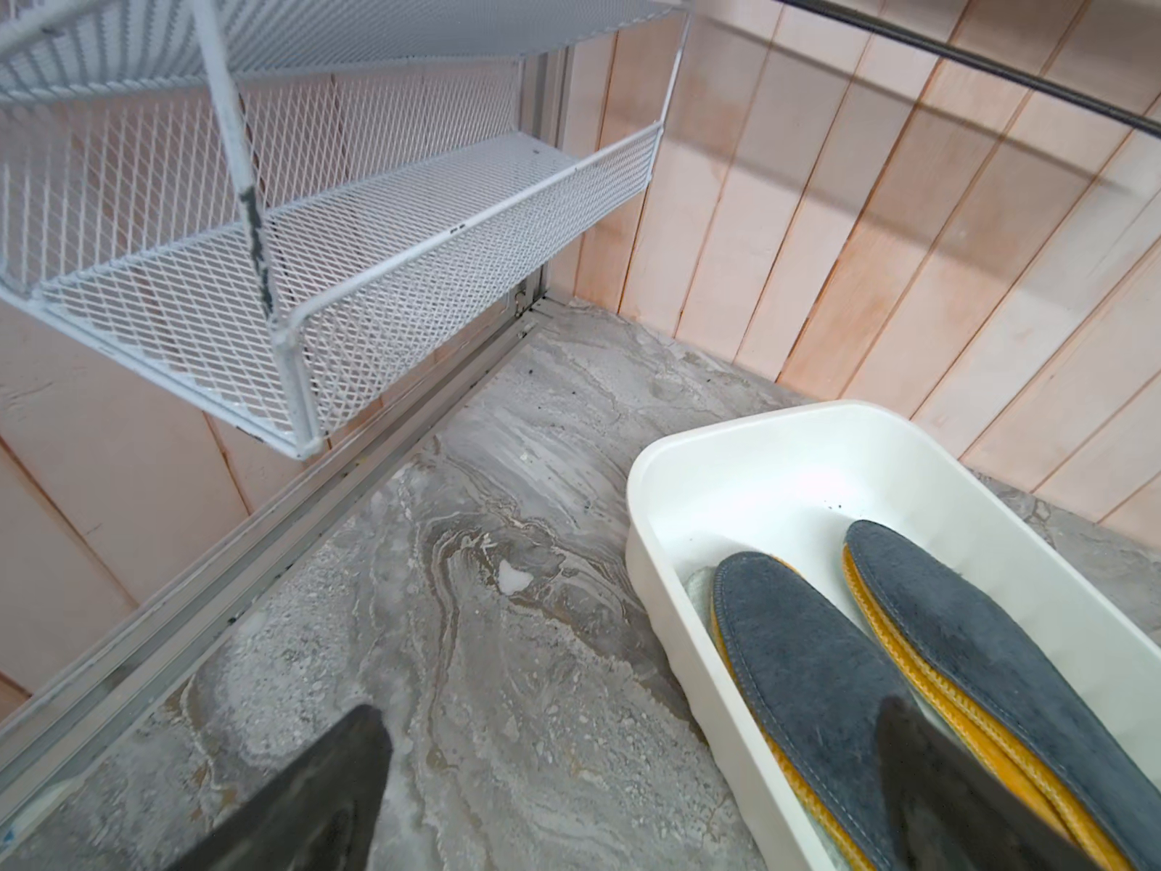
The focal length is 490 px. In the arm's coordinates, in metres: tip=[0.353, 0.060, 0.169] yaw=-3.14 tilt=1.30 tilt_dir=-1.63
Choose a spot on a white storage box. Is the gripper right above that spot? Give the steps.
White storage box: at (768, 482)
Going straight down, the gripper lands at: (548, 868)
Offset right in the picture ≈ 0.124 m
Offset up in the picture ≈ 0.197 m
Picture right, in the arm's axes = (cos(yaw), sin(yaw)) = (cos(-3.14), sin(-3.14)) = (-1.000, -0.002)
Picture up, in the arm's axes = (-sin(yaw), cos(yaw)) = (0.002, -1.000)
Move = offset right × picture right + offset up × picture up = 0.124 × (-1.000, -0.002) + 0.197 × (0.002, -1.000) = (-0.124, -0.197) m
New position = tip + move = (0.353, 0.060) + (-0.124, -0.197) = (0.229, -0.137) m
Length of the move = √((-0.124)² + (-0.197)²) = 0.233 m
Lined up (within 0.02 m)? 0.233 ≥ 0.02, so no
